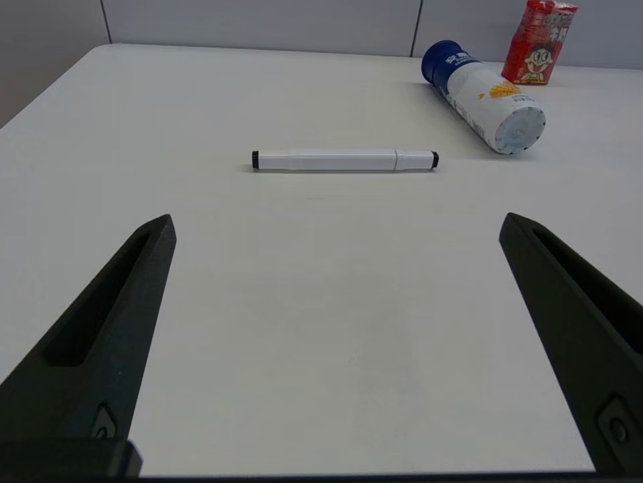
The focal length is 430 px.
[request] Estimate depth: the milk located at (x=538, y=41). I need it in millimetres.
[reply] 501 mm
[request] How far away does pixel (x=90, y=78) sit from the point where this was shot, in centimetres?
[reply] 46.6 cm
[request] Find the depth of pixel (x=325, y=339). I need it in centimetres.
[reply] 22.0 cm
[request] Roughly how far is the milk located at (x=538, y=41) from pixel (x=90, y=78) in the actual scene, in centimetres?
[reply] 50.5 cm
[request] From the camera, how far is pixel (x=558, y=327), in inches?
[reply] 3.8 in
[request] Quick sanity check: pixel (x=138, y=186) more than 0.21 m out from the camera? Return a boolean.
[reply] true
